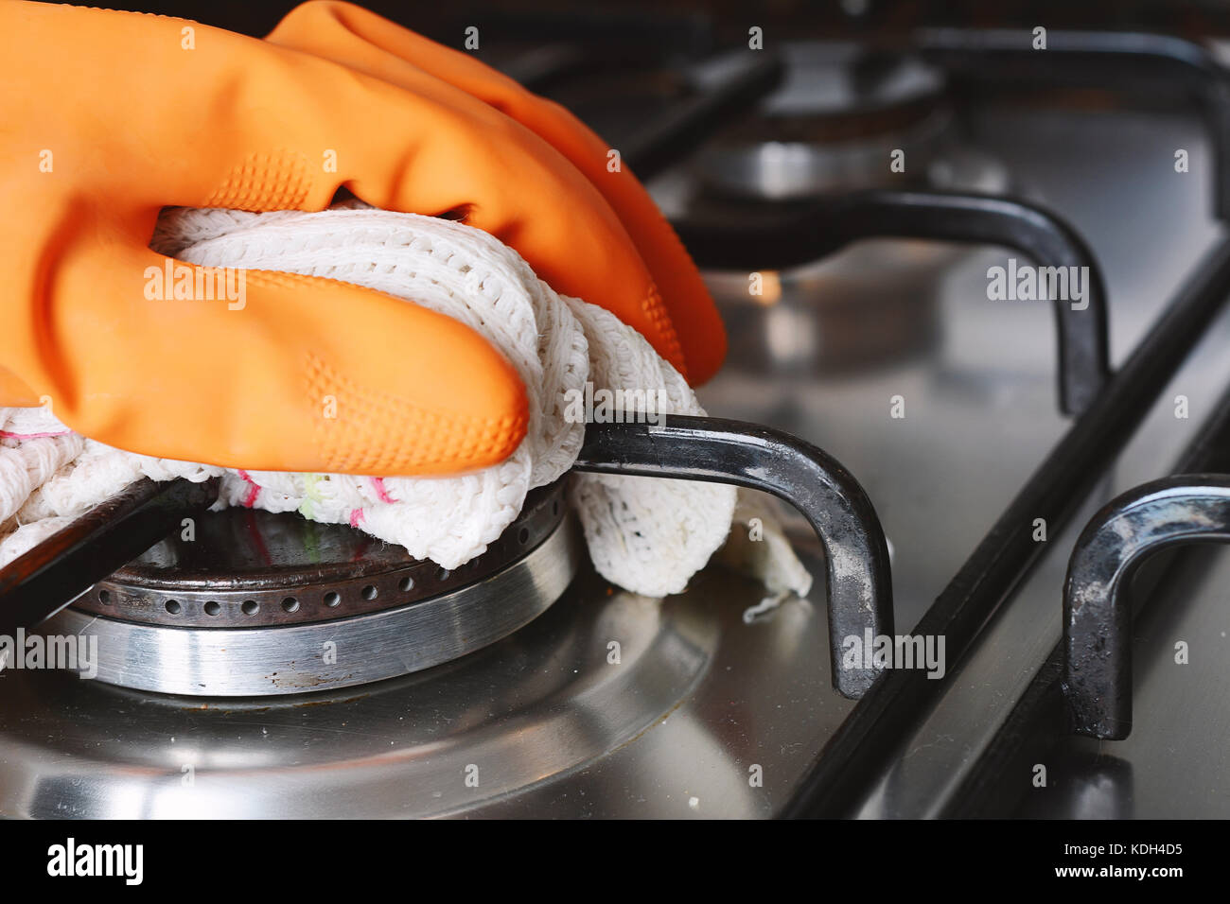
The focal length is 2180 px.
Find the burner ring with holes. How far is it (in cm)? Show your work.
Location: (319, 622)
Endpoints: (42, 630), (577, 567)
Size in the image = sqrt((577 - 42)^2 + (630 - 567)^2) = 539 px
True size ≈ 9.8 cm
Depth = focal length * true size / size in the image = 2180 * 9.8 / 539 = 39.6 cm
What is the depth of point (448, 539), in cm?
37.4
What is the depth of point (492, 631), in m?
0.414
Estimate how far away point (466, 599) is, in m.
0.407
